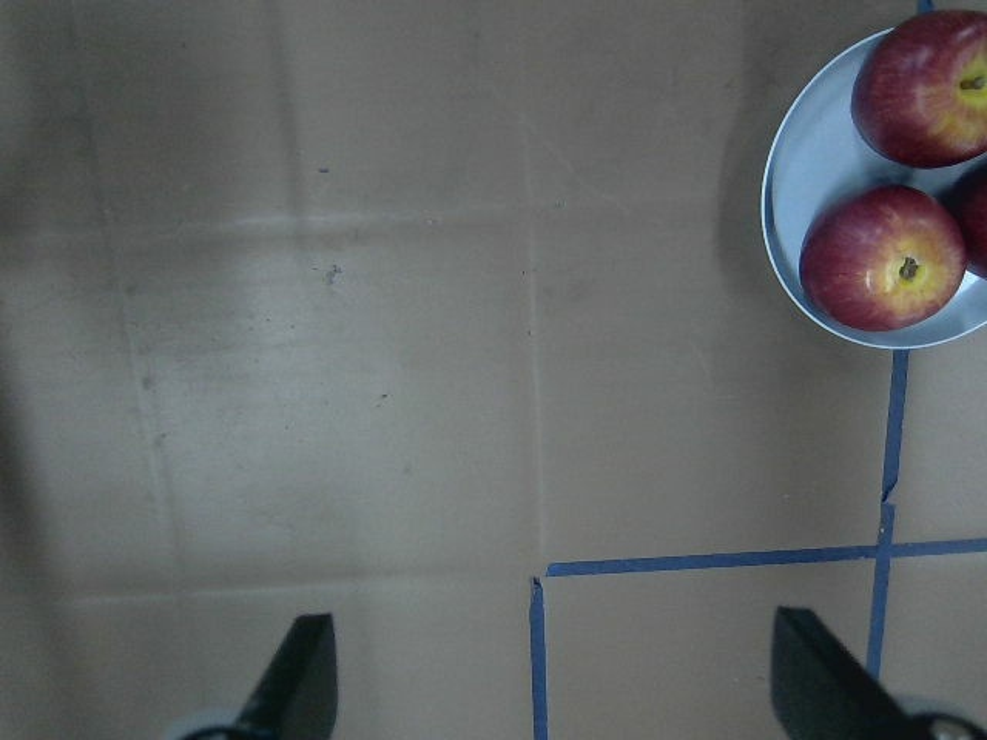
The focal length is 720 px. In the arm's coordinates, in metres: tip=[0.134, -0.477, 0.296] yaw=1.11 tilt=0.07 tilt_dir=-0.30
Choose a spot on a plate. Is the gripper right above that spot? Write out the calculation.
Plate: at (821, 162)
Where the gripper would land: (513, 383)
Offset right in the image: about 0.183 m
Offset up in the image: about 0.129 m
Image right, in the arm's axes = (cos(yaw), sin(yaw)) = (cos(1.11), sin(1.11)) = (0.445, 0.896)
Image up, in the arm's axes = (-sin(yaw), cos(yaw)) = (-0.896, 0.445)
Move = offset right * image right + offset up * image up = 0.183 * (0.445, 0.896) + 0.129 * (-0.896, 0.445) = (-0.034, 0.221) m
Target = tip + move = (0.134, -0.477) + (-0.034, 0.221) = (0.100, -0.256) m
Distance to move = sqrt((-0.034)^2 + 0.221^2) = 0.224 m
Lined up (within 0.02 m)? 0.224 >= 0.02, so no
